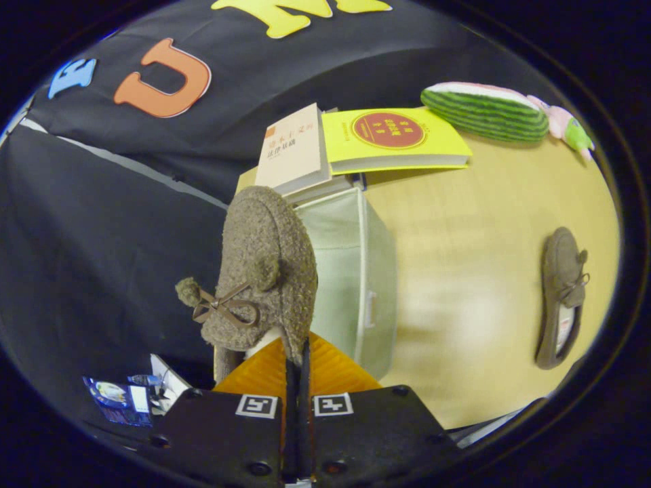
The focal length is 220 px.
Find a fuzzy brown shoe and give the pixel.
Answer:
[262,271]

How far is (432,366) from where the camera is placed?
0.834ft

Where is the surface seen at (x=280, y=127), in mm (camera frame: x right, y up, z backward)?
(-107, 356, -490)

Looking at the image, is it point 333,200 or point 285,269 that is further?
point 333,200

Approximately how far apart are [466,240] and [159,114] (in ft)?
3.121

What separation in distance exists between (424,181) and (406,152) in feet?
0.292

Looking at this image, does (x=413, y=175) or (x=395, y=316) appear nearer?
(x=395, y=316)

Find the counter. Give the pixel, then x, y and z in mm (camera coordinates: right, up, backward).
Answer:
[465, 224], at (239, 39, -311)

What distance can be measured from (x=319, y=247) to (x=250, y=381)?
0.332 meters

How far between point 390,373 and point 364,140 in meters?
0.451

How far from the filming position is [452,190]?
0.343 meters

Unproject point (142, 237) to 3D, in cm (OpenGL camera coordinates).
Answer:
(-75.6, 3.5, -67.1)

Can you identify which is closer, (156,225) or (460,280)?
(460,280)

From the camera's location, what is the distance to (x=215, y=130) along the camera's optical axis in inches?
22.59

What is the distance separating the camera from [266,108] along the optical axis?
20.23 inches

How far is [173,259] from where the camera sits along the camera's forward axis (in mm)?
794

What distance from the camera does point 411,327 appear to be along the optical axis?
0.984 feet

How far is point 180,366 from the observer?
74.7 cm

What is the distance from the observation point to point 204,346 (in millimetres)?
880
